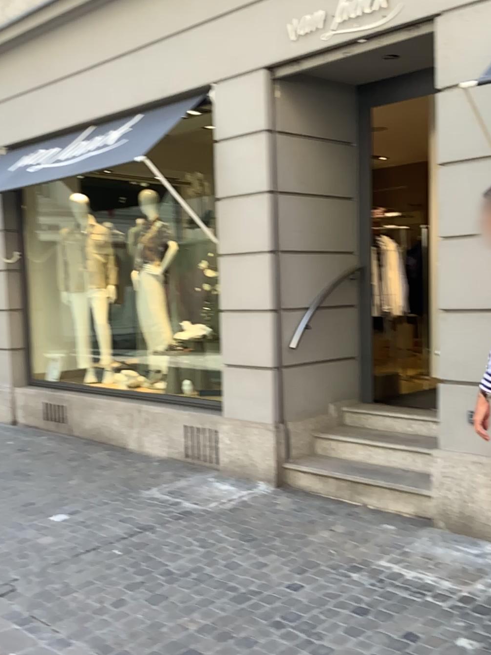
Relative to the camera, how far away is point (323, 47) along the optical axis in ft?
16.3

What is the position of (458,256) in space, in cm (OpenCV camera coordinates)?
(118, -39, 433)

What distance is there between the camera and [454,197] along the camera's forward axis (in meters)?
4.32

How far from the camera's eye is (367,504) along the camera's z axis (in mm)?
4902

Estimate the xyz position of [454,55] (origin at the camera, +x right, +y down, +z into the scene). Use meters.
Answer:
(1.14, -1.48, 4.28)

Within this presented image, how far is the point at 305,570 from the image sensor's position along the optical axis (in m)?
3.93

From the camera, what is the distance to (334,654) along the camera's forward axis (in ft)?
10.1

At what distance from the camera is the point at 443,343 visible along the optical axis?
4.45m

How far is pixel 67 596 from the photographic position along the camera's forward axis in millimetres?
3735

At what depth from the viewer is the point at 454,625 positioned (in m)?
3.27

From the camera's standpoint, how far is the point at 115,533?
456 cm

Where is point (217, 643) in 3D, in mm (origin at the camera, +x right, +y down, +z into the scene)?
(-117, 1316, 3212)
